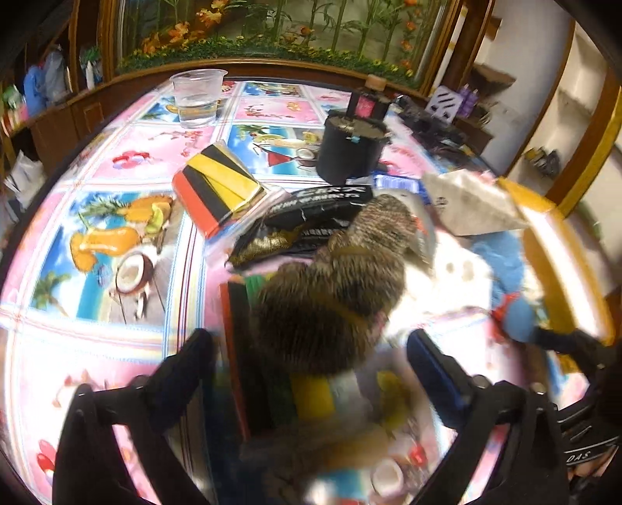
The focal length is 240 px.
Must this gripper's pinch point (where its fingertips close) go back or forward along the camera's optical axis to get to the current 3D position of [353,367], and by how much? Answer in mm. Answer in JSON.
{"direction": "back", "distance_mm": 48}

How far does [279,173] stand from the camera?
220mm

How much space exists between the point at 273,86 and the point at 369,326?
1.855 ft

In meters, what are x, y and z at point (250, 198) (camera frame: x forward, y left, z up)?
(0.149, 0.039, 0.041)

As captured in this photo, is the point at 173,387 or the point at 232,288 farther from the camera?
the point at 232,288

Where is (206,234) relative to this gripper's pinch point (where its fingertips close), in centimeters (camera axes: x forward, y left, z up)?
(1.6, 6.7, 5.2)

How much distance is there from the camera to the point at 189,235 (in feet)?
0.513

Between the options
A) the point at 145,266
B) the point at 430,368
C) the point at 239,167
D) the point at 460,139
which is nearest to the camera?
the point at 430,368

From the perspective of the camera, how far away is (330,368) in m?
0.078

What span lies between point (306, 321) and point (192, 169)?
0.159m

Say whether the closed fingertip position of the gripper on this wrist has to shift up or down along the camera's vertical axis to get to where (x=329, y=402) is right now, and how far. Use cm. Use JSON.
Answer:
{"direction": "down", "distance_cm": 3.4}

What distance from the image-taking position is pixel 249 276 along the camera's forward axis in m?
0.145

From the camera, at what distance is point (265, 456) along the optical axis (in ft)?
0.285

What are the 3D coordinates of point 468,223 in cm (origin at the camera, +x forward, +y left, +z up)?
(12.8, -10.2, 2.4)

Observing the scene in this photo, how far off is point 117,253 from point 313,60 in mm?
1309

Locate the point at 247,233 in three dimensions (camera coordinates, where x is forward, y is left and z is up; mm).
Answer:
(141, 38, 17)

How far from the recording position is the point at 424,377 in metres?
0.087

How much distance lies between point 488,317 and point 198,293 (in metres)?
0.230

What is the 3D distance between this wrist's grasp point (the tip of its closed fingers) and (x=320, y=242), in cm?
5.1

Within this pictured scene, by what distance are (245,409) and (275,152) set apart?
0.242 meters

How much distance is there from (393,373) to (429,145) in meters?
0.381

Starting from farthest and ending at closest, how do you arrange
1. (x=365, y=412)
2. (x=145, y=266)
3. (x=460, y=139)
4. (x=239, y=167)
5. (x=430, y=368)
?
(x=460, y=139) → (x=239, y=167) → (x=145, y=266) → (x=365, y=412) → (x=430, y=368)

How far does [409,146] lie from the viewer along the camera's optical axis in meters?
0.346

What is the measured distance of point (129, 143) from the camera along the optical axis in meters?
0.206

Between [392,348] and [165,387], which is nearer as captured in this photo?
[165,387]

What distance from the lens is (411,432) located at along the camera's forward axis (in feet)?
0.340

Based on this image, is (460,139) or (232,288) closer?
(232,288)
